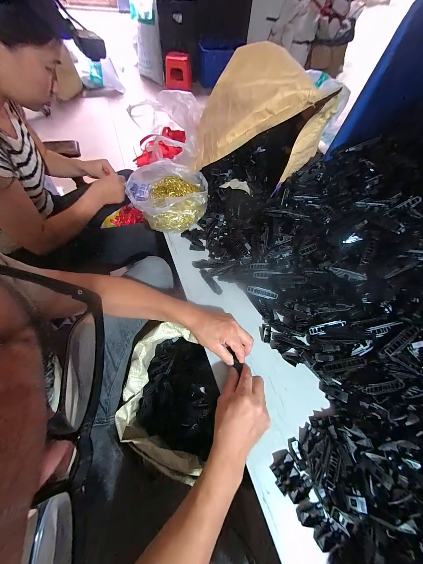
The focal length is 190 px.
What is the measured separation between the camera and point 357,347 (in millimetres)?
388

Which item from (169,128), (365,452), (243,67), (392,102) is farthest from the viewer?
(169,128)

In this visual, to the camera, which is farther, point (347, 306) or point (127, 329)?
point (127, 329)

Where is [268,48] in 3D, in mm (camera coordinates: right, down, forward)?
(167, -692, 574)

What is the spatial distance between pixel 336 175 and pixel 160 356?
0.72m

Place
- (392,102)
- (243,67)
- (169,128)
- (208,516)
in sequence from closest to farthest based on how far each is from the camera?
(208,516) → (392,102) → (243,67) → (169,128)

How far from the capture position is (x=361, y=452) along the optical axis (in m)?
0.33

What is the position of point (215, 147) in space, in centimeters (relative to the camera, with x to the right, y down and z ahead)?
(1.2, -38.4, 55.4)

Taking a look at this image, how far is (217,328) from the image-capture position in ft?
1.22

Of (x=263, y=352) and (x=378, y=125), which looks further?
(x=378, y=125)

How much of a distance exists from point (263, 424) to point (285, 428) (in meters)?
0.08

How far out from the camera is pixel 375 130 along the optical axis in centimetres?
50.5

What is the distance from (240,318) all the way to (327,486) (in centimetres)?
31.1

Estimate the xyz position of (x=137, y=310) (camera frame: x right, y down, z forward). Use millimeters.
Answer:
(-167, 64, 438)

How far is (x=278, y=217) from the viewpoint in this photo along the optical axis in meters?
0.52

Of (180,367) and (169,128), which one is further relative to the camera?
(169,128)

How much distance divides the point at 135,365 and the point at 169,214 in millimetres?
405

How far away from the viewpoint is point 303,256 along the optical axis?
0.48m

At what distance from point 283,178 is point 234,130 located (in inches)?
7.20

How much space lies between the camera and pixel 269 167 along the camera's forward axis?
59.3 cm

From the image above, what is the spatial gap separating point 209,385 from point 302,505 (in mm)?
263

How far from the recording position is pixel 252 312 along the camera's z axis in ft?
1.54

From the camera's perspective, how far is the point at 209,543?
0.26m
